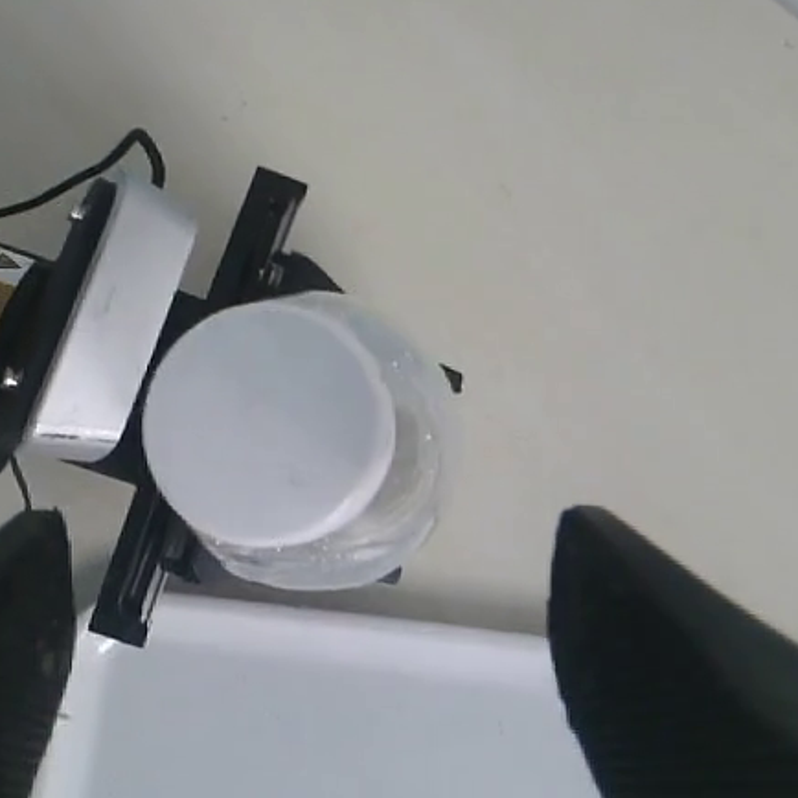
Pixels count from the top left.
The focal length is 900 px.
1. What lateral offset separates the cap at pixel x=269, y=427 from the gripper's fingertips?
left by 7 mm
2. How far ahead, along the approach direction, is the cap at pixel x=269, y=427 from the gripper fingers?
A: 67 mm
B: 41 mm
C: 25 mm
C: 25 mm
3. Where is the cap at pixel x=269, y=427 vertically relative to where my hand is pointing, in the wrist camera image?
up by 9 mm
